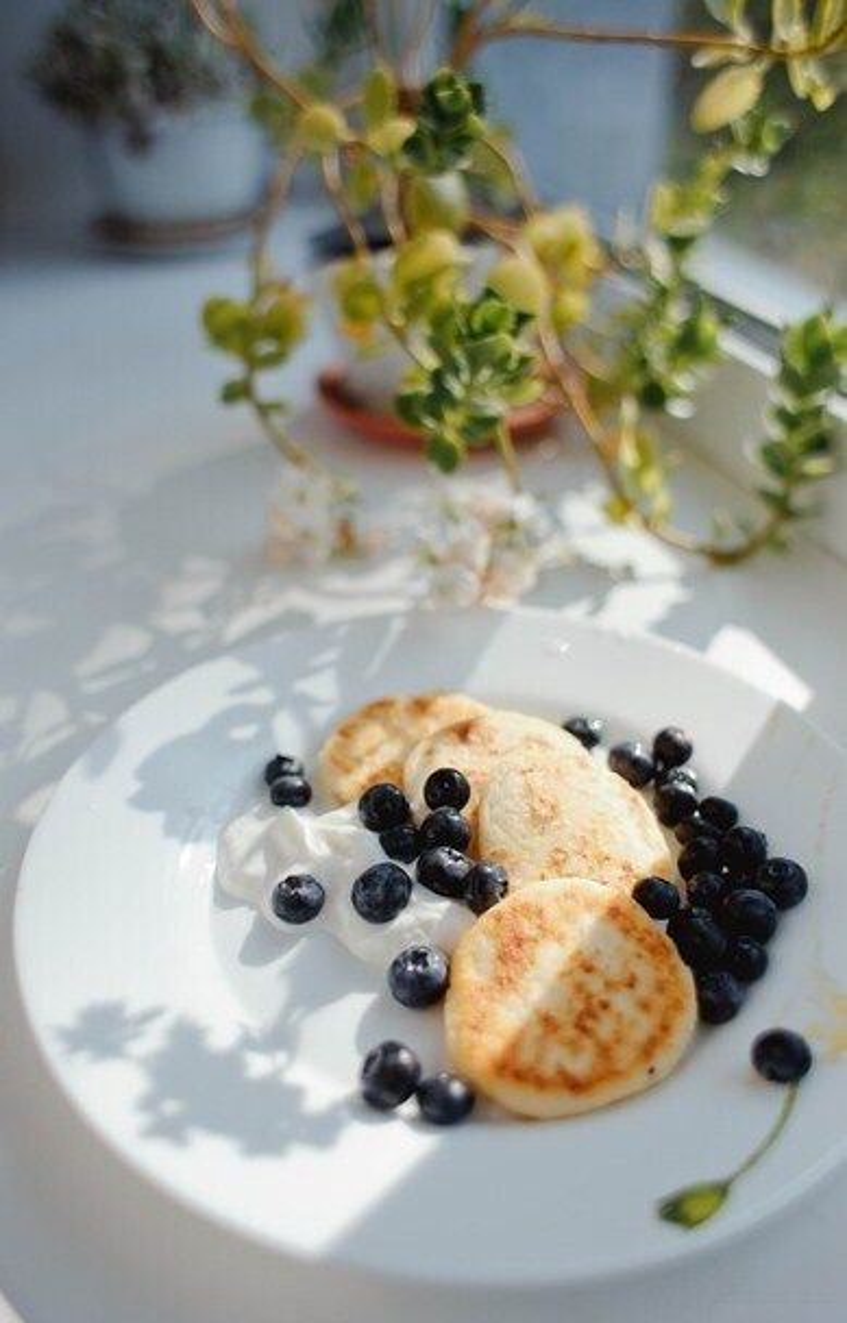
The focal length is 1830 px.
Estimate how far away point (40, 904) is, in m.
0.48
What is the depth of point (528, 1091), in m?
0.44
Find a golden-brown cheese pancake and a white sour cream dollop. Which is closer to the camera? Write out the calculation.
Golden-brown cheese pancake: at (567, 999), depth ≈ 45.4 cm
White sour cream dollop: at (336, 873), depth ≈ 50.4 cm
Compare the depths: 45.4 < 50.4
Closer to the camera: golden-brown cheese pancake
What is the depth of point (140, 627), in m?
0.64
